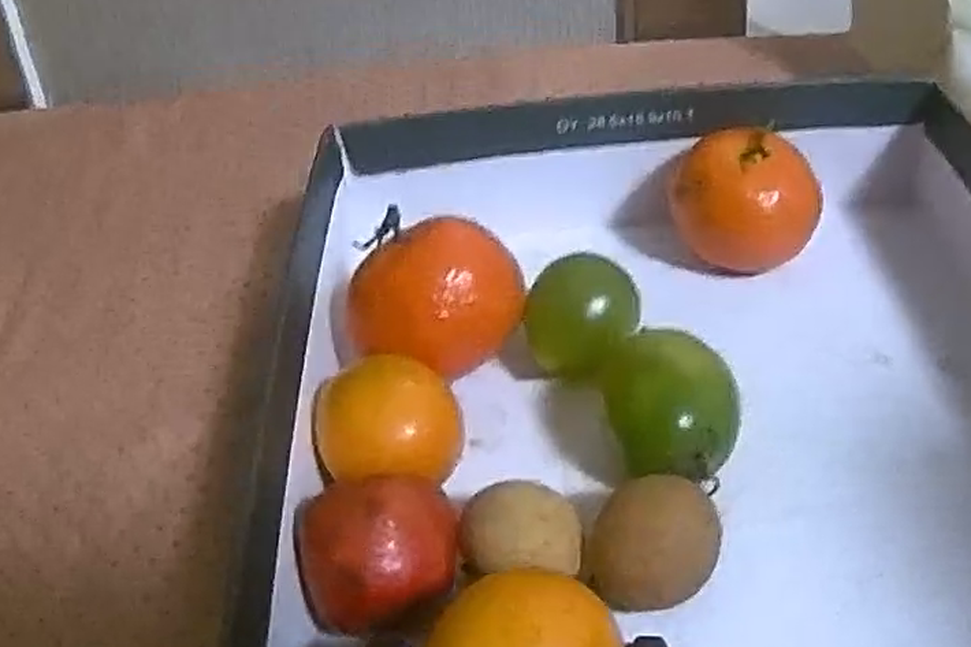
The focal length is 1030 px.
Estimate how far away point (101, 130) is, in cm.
37.3
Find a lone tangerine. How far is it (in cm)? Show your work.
Position in the image: (747, 199)
Edges: (709, 132), (777, 267)
Apparent size = √((777 - 709)² + (267 - 132)²) = 151 px
Physical size ≈ 3.8 cm
Depth = focal length · physical size / apparent size = 1030 · 3.8 / 151 = 25.9 cm
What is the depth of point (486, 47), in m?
0.43
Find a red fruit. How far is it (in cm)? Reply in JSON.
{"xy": [379, 554], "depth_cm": 17.8}
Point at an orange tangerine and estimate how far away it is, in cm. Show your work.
Position in the image: (435, 294)
Edges: (349, 275), (523, 312)
Apparent size = √((523 - 349)² + (312 - 275)²) = 178 px
Physical size ≈ 4.0 cm
Depth = focal length · physical size / apparent size = 1030 · 4.0 / 178 = 23.1 cm
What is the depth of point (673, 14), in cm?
42.1
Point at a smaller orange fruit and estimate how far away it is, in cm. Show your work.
Position in the image: (384, 419)
Edges: (311, 417), (462, 419)
Apparent size = √((462 - 311)² + (419 - 417)²) = 151 px
Physical size ≈ 3.1 cm
Depth = focal length · physical size / apparent size = 1030 · 3.1 / 151 = 21.1 cm
